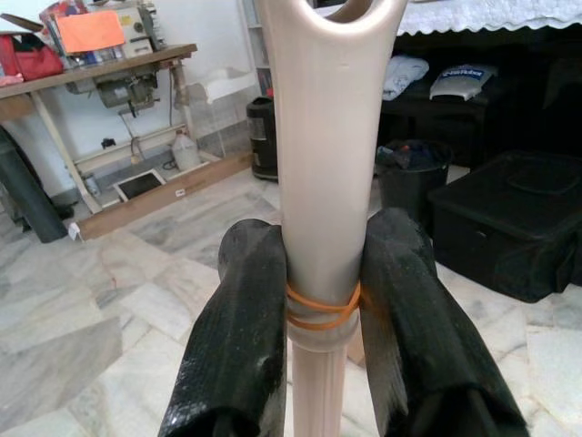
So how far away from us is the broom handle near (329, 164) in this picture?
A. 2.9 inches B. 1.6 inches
A.
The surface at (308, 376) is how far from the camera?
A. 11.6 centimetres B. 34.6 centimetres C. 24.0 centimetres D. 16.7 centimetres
A.
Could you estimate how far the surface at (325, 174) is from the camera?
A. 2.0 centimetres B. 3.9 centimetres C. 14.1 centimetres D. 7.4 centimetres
D.
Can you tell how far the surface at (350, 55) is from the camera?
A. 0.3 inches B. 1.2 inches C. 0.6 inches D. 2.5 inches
D.
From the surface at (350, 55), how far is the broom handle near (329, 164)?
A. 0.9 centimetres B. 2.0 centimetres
B.
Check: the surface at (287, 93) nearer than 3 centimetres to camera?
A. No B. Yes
A.
